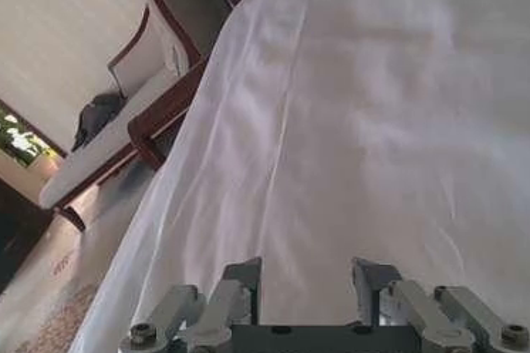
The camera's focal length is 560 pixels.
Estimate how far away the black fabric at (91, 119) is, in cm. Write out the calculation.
Physical size ≈ 41.9 cm
Edges: (76, 135), (118, 93)
Apparent size = √((118 - 76)² + (135 - 93)²) = 59 px
Distance = focal length × physical size / apparent size = 560 × 41.9 / 59 = 397.7 cm
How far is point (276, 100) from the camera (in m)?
0.716
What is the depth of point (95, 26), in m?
3.729
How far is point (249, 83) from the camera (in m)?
0.874
